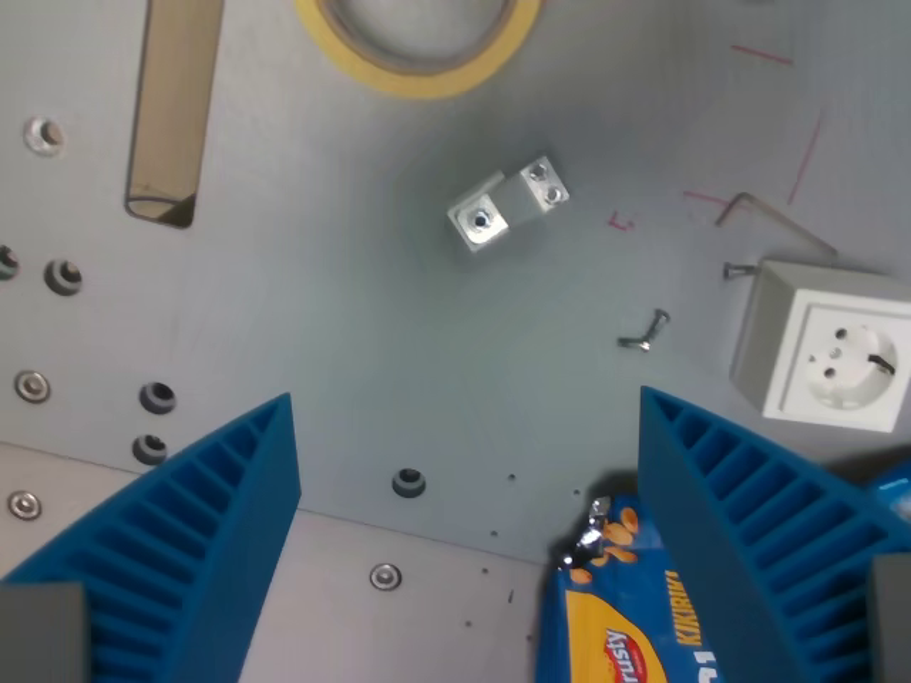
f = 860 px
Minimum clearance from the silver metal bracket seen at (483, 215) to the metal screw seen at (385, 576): 194 millimeters
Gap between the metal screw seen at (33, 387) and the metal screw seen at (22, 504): 54 millimeters
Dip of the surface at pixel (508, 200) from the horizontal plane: 23 degrees
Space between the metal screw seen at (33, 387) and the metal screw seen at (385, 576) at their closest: 195 millimeters
